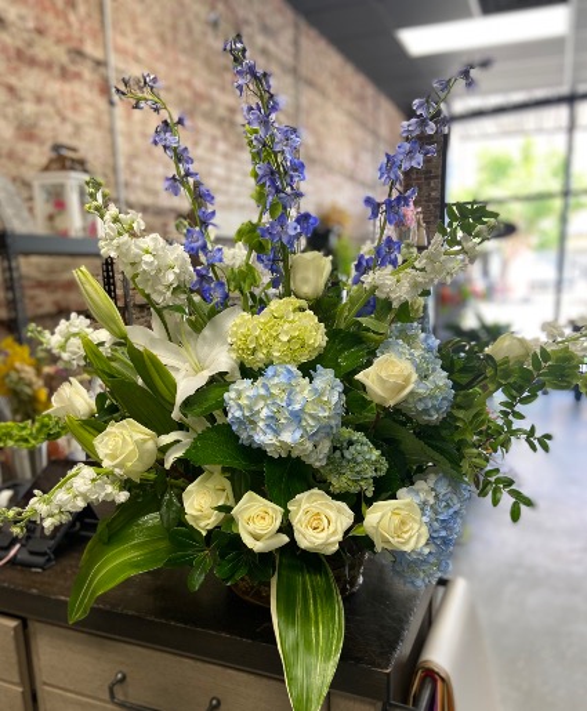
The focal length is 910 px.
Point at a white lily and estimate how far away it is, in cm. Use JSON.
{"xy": [192, 354], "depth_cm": 134.4}
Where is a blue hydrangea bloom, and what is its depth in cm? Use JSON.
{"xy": [287, 412], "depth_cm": 117.7}
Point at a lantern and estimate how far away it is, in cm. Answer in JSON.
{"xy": [64, 196], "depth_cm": 258.6}
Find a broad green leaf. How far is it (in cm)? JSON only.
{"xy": [118, 558], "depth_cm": 133.1}
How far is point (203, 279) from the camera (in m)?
1.35
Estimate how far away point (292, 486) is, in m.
1.25
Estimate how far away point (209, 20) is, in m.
3.77
